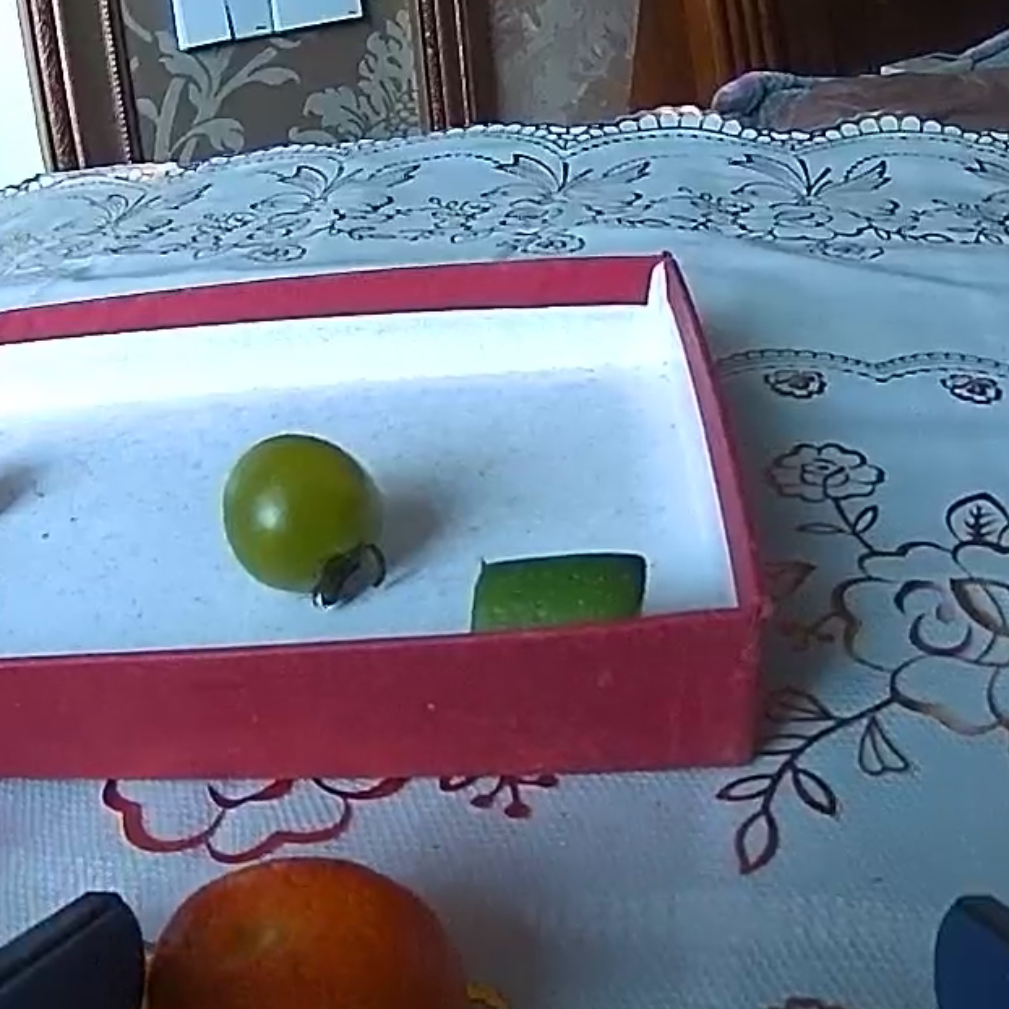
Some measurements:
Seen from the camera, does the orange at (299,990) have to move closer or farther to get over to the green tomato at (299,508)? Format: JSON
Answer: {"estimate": "farther"}
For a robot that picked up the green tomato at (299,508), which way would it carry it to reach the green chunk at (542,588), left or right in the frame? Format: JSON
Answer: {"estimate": "right"}
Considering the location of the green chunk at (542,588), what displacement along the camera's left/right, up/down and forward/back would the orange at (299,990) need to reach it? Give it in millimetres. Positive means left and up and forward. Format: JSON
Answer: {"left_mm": -30, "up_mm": 51, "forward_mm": 66}
